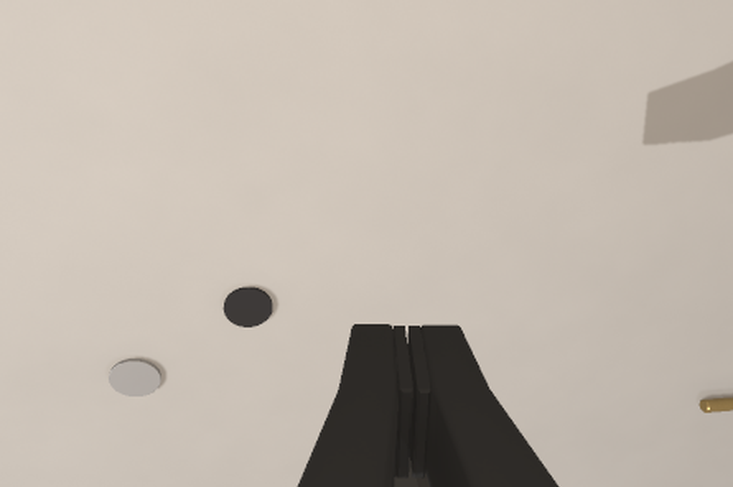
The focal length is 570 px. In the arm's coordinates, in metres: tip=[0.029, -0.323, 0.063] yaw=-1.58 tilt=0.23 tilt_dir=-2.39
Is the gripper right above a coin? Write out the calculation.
Coin: at (247, 306)
Spot straight below the gripper: (344, 173)
Offset right in the picture ~ -0.040 m
Offset up in the picture ~ -0.055 m
Picture right, in the arm's axes = (cos(yaw), sin(yaw)) = (cos(-1.58), sin(-1.58)) = (-0.009, -1.000)
Picture up, in the arm's axes = (-sin(yaw), cos(yaw)) = (1.000, -0.009)
Move = offset right * picture right + offset up * picture up = -0.040 * (-0.009, -1.000) + (-0.055) * (1.000, -0.009) = (-0.055, 0.040) m
New position = tip + move = (0.029, -0.323) + (-0.055, 0.040) = (-0.026, -0.283) m
Distance to move = sqrt((-0.055)**2 + 0.040**2) = 0.068 m
Lined up (within 0.02 m)? 0.068 >= 0.02, so no
